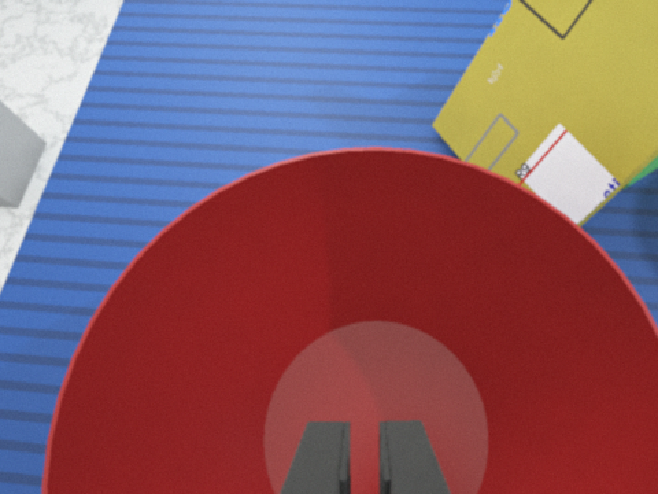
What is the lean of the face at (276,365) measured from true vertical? Around 45°
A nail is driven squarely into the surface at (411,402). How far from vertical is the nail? Around 0°
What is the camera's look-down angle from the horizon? Around 65°
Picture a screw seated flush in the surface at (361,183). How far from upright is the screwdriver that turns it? Around 78°
